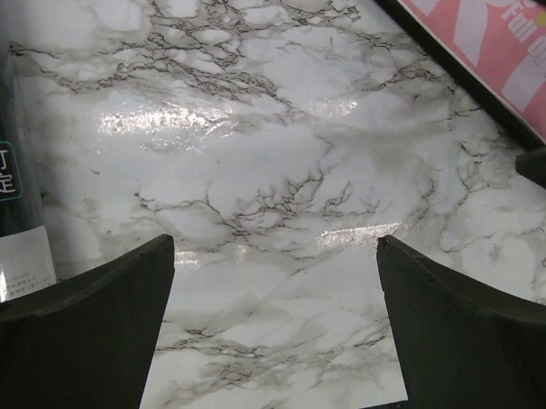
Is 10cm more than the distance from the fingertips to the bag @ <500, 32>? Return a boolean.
false

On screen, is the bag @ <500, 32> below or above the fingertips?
above

